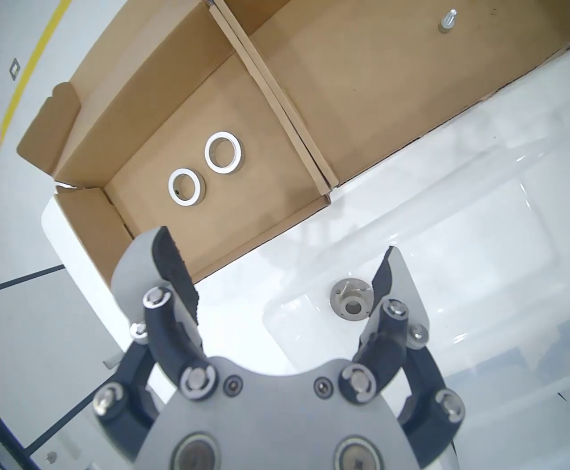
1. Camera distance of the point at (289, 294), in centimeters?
Roughly 29.5 centimeters from the viewpoint.
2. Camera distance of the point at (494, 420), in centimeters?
Roughly 24.8 centimeters from the viewpoint.
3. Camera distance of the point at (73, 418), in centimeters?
Roughly 42.7 centimeters from the viewpoint.
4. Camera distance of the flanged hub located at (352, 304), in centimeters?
Roughly 25.2 centimeters from the viewpoint.
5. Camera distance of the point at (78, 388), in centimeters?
Roughly 48.3 centimeters from the viewpoint.
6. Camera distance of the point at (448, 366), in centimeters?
Roughly 25.9 centimeters from the viewpoint.
